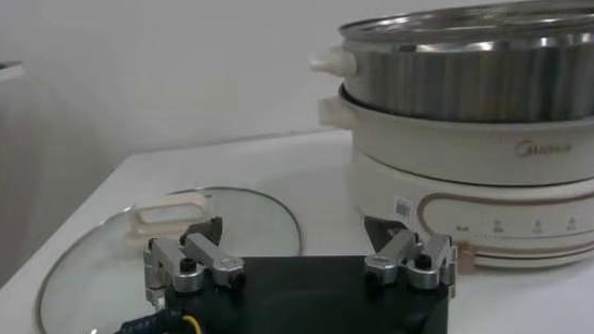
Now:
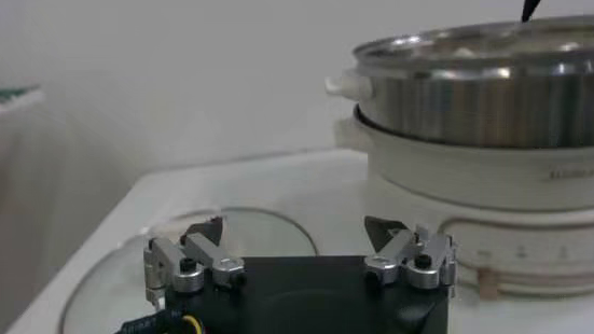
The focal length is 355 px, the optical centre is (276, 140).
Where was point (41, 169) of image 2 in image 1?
[23, 148]
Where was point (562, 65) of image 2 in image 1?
[544, 38]
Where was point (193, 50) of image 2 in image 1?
[179, 28]
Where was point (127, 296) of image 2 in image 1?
[108, 269]
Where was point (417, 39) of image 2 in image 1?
[404, 20]
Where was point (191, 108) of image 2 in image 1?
[177, 88]
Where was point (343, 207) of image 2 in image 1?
[327, 187]
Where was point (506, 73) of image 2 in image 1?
[488, 46]
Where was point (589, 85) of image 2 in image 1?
[569, 59]
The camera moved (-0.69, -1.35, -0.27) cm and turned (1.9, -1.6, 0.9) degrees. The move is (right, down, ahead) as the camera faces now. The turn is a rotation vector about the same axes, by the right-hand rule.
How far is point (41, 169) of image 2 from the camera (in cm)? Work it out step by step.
Same point in image 1: (23, 148)
Lens distortion: small
Without the rotation = (23, 148) rotated by (-1.9, 1.6, -0.9) degrees = (38, 163)
Parallax in y = 163 − 169 = -6 px, too small to triangulate
Depth by eye ≈ 75.8 cm
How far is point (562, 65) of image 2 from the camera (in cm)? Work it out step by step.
Same point in image 1: (544, 38)
Lens distortion: small
Without the rotation = (544, 38) rotated by (-1.9, 1.6, -0.9) degrees = (556, 44)
Parallax in y = 44 − 65 = -21 px
Pixels from centre = 44 − 140 = -96 px
Depth = (focal length × move down − pixels from centre × move ahead) ÷ parallax = (355 × (-1.35) − (-96) × (-0.27)) ÷ (-21) = (-479.25 − 25.92) ÷ (-21) = -505.17 ÷ (-21) = 24.1 cm
